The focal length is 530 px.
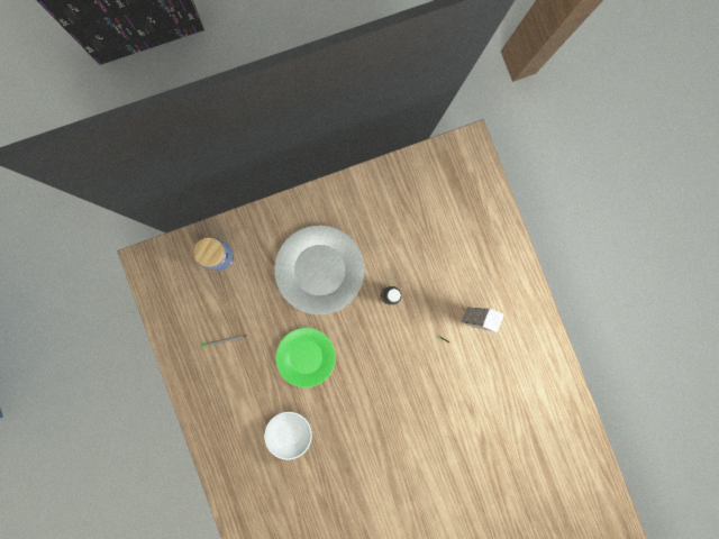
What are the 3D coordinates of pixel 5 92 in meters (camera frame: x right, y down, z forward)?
(-1.403, -0.700, 2.103)

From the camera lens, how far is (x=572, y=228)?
2.206 meters

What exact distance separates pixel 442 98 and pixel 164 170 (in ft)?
2.718

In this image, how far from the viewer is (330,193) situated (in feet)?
4.660

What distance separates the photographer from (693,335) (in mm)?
2210

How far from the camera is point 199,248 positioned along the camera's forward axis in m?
1.265

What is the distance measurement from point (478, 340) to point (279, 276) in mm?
555

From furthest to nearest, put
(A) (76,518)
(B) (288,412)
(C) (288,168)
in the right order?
1. (A) (76,518)
2. (C) (288,168)
3. (B) (288,412)

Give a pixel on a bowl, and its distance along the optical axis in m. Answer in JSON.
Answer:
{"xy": [288, 436], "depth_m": 1.375}

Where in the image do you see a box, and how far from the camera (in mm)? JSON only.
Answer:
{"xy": [482, 318], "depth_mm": 1247}

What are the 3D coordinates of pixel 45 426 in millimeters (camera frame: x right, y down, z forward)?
(-1206, 602, 2042)

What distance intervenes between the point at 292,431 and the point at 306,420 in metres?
0.060

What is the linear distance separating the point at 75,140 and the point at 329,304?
0.689m

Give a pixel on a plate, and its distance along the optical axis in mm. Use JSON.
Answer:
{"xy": [306, 357], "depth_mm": 1388}

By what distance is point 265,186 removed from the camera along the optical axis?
1.858 meters

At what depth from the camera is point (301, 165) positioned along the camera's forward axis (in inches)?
69.21

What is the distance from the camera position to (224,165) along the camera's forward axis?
1460 mm

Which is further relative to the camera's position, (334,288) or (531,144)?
(531,144)

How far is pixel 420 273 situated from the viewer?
1.422 m

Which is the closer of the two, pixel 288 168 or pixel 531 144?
pixel 288 168
